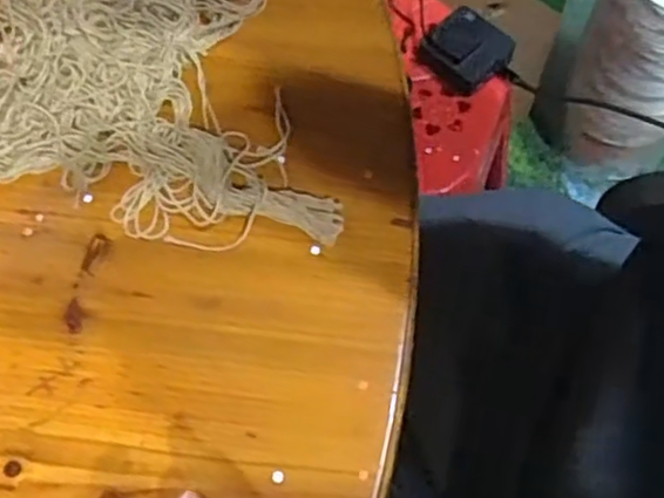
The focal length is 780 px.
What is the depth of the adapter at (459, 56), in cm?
83.3
